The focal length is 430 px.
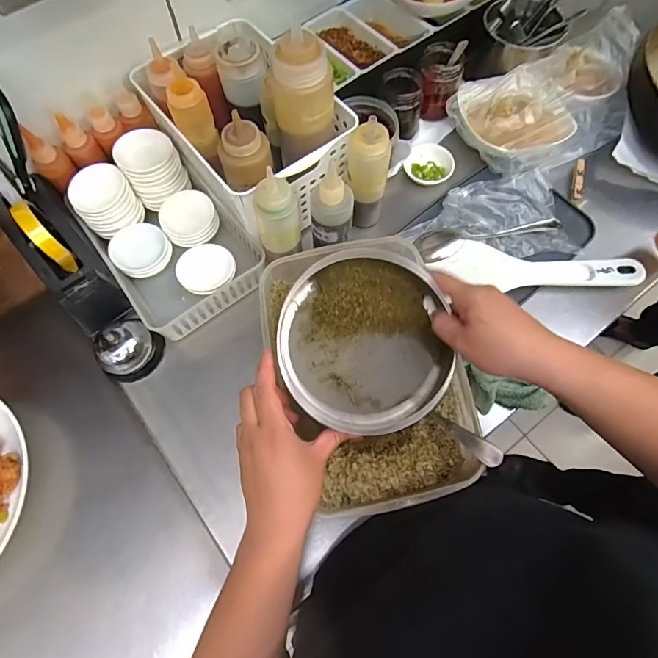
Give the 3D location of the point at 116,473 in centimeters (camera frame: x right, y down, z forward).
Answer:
(-24.5, 16.7, 49.5)

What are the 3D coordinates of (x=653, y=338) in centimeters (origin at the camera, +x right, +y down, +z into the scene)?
(99.9, 2.8, 131.8)

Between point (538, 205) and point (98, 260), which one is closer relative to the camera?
point (98, 260)

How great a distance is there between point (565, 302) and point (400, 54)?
0.413 meters

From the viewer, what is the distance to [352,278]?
0.431 metres

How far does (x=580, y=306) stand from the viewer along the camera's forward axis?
557 mm

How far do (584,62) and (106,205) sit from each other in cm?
70.5

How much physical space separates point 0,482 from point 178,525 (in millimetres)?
190

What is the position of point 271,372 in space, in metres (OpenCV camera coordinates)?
(-0.051, 0.039, 0.382)

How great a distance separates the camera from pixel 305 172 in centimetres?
50.3

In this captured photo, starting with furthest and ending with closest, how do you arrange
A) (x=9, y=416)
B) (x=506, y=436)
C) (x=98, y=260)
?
(x=506, y=436), (x=98, y=260), (x=9, y=416)

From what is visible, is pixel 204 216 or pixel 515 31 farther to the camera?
pixel 515 31

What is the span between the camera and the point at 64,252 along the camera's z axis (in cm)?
51.9

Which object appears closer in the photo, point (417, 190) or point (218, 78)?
point (218, 78)

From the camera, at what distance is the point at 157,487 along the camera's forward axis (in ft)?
1.605

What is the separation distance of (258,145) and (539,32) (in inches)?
20.87

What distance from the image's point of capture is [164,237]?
1.872ft

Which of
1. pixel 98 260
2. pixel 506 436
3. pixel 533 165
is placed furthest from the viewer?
pixel 506 436

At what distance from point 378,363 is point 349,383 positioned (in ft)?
0.121

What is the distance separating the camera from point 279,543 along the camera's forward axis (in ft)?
1.108

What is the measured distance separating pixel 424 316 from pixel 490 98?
384mm

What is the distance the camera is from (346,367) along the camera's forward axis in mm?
434

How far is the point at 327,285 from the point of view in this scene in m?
0.432
